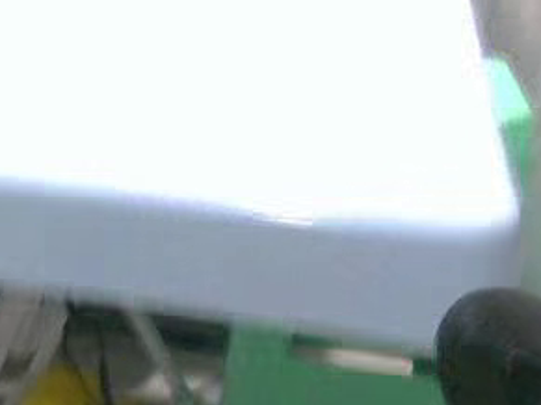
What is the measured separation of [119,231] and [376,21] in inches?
11.30

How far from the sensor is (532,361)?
82 millimetres

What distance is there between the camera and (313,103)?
1.120 ft

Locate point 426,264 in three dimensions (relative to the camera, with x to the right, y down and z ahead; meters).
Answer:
(0.048, 0.020, 0.242)

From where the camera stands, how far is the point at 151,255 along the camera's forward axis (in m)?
0.257

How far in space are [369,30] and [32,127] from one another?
9.40 inches

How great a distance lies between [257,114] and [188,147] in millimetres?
47

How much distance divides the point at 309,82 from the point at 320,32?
103 millimetres

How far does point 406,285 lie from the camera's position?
0.245 meters

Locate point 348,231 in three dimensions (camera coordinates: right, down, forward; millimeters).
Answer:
(24, 9, 242)

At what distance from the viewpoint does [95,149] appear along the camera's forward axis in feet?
0.924

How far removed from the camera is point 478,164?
284 millimetres

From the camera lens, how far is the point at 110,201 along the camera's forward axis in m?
0.250

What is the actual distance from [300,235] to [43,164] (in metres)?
0.098

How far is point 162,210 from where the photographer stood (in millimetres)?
248

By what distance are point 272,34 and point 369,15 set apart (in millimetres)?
80

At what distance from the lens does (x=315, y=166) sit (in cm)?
27.5

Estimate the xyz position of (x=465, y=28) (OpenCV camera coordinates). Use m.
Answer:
(0.113, -0.102, 0.479)
